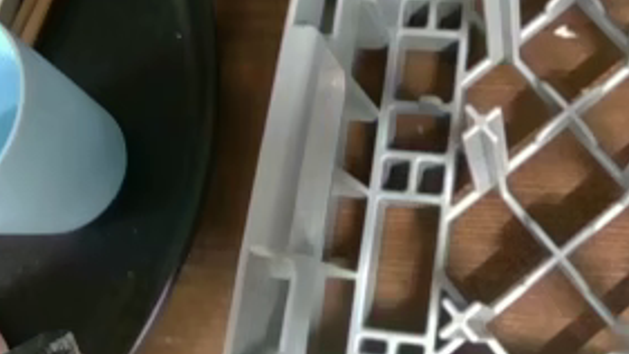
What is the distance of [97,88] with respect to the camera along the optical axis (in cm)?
34.0

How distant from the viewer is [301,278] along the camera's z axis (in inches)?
8.72

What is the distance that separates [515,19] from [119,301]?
19.5 centimetres

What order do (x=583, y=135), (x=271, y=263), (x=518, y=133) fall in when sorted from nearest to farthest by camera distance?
(x=271, y=263), (x=583, y=135), (x=518, y=133)

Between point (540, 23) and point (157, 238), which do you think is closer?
point (540, 23)

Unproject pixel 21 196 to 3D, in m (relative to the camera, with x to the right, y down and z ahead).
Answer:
(-0.097, 0.005, 0.263)

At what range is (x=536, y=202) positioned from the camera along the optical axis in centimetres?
27.9

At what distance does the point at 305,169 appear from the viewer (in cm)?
21.8

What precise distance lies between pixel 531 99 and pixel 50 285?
0.701ft

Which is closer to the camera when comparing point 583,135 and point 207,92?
point 583,135

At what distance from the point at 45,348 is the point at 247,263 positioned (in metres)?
0.105

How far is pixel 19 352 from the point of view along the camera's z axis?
9.3 centimetres

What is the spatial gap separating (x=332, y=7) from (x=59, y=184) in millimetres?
120

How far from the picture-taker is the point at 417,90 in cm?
29.3

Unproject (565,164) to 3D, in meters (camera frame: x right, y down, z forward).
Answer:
(0.100, -0.005, 0.278)

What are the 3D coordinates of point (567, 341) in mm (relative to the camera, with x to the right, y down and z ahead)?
(95, 61, 266)

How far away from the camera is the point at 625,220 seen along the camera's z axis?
26.8cm

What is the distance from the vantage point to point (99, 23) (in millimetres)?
347

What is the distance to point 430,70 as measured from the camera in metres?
0.294

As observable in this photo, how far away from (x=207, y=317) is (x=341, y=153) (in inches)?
3.77

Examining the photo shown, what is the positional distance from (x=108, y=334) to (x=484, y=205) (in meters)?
0.159

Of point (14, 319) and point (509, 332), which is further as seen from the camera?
point (14, 319)

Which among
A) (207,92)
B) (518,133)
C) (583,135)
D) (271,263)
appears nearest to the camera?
(271,263)
